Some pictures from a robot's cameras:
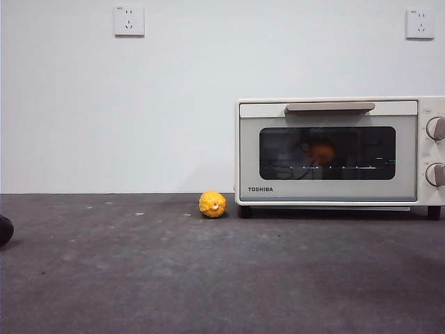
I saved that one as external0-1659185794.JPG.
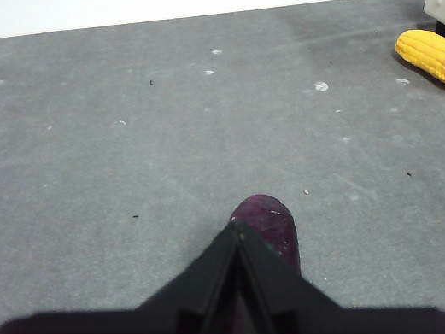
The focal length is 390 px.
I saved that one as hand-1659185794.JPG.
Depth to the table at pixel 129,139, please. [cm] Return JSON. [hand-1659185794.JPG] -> {"result_cm": 38.8}
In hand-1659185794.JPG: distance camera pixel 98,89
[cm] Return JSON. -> {"result_cm": 48.6}
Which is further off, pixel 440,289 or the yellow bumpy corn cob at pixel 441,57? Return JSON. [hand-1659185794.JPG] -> {"result": "yellow bumpy corn cob at pixel 441,57"}
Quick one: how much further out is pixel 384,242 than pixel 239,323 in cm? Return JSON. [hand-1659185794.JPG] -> {"result_cm": 14.1}
